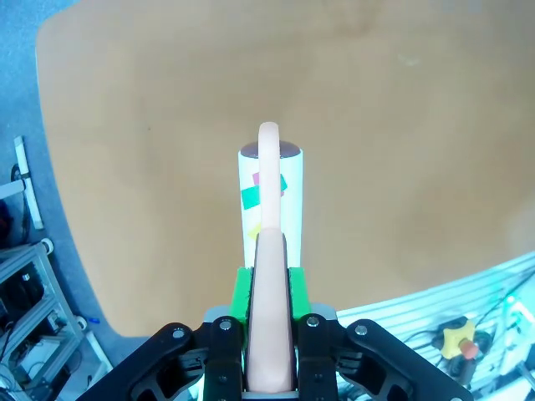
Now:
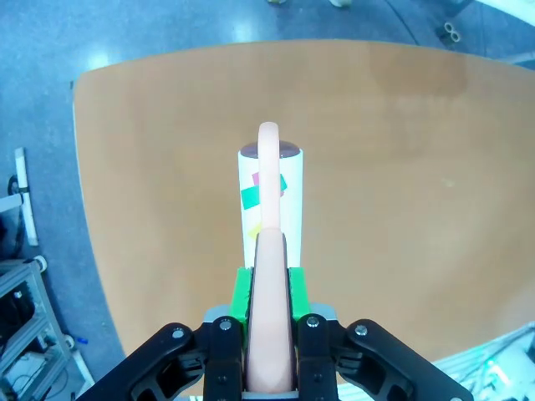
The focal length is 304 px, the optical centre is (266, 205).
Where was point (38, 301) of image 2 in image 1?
[46, 282]
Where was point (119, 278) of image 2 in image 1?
[76, 199]
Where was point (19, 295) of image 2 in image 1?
[27, 277]
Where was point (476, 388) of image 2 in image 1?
[499, 330]
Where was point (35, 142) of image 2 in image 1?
[32, 128]
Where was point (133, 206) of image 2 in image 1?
[84, 122]
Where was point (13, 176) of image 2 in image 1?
[15, 165]
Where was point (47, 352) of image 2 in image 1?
[59, 334]
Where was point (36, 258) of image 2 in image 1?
[42, 241]
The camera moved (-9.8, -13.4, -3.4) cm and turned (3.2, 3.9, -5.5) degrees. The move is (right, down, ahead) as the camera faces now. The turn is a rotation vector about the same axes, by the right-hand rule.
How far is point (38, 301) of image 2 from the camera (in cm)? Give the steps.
In image 1: (46, 282)
Lens distortion: too large to triangulate
Depth by eye ≈ 115.8 cm
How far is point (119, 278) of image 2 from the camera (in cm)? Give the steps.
In image 1: (76, 199)
Lens distortion: too large to triangulate
Depth by eye ≈ 43.6 cm
